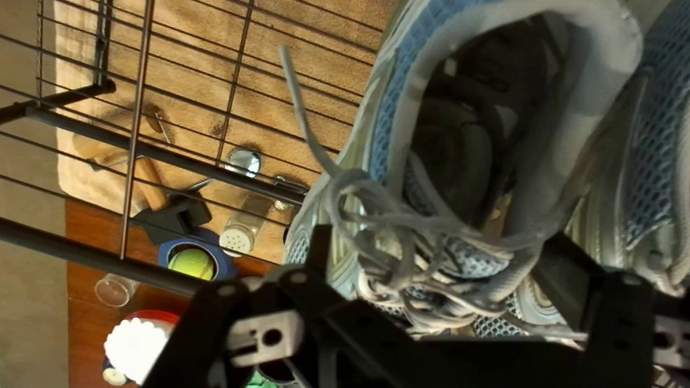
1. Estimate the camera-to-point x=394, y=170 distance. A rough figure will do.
0.15 m
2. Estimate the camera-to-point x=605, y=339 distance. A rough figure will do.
0.09 m
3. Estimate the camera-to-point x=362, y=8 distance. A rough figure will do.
0.48 m
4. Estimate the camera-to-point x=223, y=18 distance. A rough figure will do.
0.50 m
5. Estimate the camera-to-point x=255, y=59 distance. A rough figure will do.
0.50 m
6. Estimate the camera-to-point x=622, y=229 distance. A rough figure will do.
0.15 m
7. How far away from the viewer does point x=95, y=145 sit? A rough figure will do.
0.56 m
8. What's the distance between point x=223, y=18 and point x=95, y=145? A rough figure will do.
0.25 m
